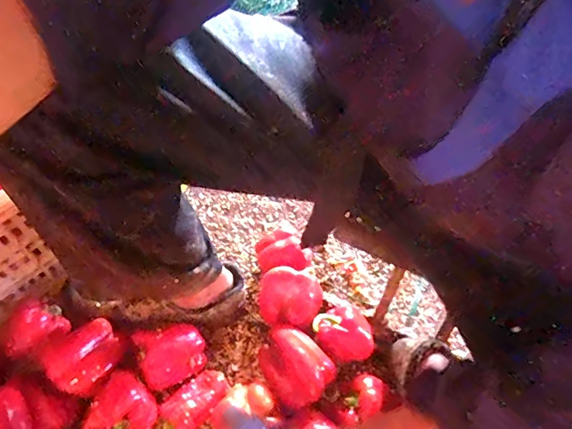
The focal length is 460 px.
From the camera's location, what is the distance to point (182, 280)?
55.0 cm

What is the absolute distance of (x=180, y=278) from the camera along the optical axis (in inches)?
21.55

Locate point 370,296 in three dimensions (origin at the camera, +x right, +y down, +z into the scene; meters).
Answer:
(0.136, 0.133, 0.766)

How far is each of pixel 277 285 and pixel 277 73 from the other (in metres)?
0.37

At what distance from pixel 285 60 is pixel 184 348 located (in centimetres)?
41.2

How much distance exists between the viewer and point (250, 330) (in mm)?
710

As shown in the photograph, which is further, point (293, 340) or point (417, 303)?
point (417, 303)

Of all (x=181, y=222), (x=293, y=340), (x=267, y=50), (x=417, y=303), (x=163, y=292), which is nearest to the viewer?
(x=267, y=50)

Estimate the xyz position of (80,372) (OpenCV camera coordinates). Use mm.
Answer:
(-261, 202, 568)

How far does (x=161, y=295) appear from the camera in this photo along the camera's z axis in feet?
1.86

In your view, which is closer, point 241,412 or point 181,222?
point 181,222

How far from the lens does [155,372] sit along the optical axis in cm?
59.9

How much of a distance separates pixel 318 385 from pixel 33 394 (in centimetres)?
36.3

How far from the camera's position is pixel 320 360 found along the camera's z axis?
64.0cm

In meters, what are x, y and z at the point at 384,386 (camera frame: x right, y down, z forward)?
(0.134, 0.236, 0.648)

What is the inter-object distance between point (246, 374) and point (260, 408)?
0.07 meters

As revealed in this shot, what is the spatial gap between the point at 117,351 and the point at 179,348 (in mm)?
84

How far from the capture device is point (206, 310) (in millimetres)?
648

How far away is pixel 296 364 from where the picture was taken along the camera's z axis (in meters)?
0.63

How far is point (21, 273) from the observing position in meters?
0.60

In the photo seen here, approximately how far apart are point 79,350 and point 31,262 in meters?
0.14

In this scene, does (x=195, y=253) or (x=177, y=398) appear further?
(x=177, y=398)

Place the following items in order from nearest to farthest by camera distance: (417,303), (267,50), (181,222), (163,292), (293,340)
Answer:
(267,50) → (181,222) → (163,292) → (293,340) → (417,303)
